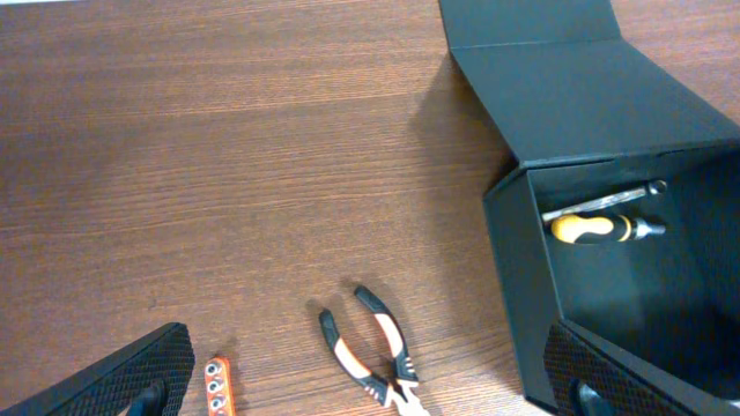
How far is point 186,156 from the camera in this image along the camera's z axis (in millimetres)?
351

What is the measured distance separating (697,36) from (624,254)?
28.8cm

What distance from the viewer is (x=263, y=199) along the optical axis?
0.346m

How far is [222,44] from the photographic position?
0.384 m

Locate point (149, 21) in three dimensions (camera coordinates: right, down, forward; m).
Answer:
(-0.230, -0.195, 0.386)

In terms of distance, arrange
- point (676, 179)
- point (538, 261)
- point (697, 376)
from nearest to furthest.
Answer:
point (538, 261)
point (697, 376)
point (676, 179)

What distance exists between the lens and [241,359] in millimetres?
310

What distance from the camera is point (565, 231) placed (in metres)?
0.332

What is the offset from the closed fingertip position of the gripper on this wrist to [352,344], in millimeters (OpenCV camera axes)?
(-15, 82, 224)

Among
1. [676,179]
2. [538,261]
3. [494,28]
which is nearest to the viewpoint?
[538,261]

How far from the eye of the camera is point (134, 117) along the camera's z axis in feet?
1.173

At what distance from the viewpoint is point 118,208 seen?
33.5 centimetres

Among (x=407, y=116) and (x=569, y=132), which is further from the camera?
(x=407, y=116)

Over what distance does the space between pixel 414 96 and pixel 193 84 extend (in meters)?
0.221

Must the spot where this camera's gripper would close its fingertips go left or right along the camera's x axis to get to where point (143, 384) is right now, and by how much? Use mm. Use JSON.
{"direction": "left", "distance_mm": 45}

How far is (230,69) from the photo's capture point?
1.239ft

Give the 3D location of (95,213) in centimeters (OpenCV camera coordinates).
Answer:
(-24.6, 0.4, 33.2)

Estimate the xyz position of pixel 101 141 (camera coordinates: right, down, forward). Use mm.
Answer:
(-254, -63, 349)

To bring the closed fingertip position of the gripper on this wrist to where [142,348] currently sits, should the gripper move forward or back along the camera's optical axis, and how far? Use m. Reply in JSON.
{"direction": "back", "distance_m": 0.019}

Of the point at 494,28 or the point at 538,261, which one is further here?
the point at 494,28

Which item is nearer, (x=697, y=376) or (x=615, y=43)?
(x=697, y=376)

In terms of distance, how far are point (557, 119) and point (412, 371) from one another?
0.802 ft

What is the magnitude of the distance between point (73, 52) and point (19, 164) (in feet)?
0.402

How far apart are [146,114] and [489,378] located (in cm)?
39.8

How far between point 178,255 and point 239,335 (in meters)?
0.089

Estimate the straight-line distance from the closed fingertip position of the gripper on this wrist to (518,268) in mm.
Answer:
243

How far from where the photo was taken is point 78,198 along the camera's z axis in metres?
0.335
